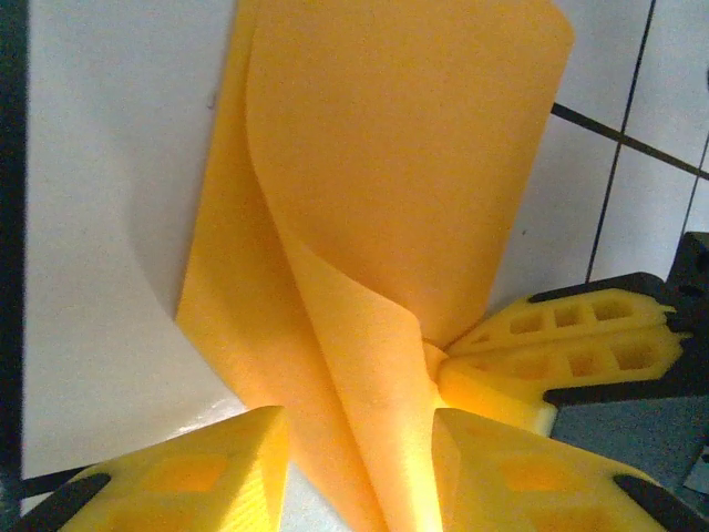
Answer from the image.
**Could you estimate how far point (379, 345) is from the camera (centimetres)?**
Its depth is about 12.0 centimetres.

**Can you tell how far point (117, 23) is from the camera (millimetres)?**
Looks like 73 millimetres.

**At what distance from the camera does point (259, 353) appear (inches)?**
Its depth is about 4.1 inches.

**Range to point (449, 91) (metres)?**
Approximately 0.120 metres.

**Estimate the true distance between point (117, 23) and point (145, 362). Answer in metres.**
My estimate is 0.063 metres.

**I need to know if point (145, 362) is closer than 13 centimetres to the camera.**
yep

